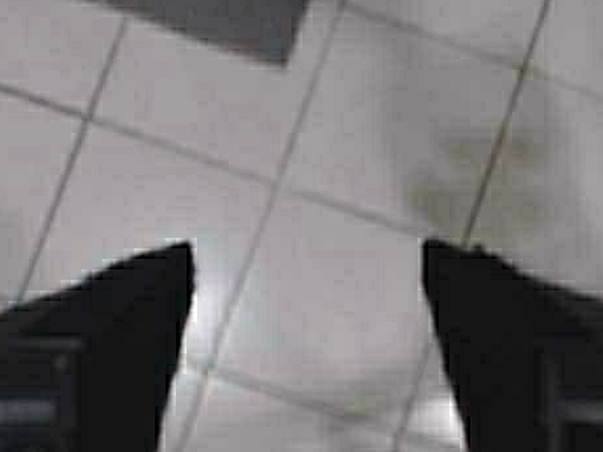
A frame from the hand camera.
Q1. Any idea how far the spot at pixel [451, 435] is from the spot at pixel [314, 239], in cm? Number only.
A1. 33.6

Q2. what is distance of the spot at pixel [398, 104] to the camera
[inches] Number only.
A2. 48.7

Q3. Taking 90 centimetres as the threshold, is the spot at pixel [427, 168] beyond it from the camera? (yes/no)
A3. Yes

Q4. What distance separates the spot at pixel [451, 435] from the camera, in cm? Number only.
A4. 121.6

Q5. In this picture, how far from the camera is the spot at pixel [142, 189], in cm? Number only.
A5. 123.0

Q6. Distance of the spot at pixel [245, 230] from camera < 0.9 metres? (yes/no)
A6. No

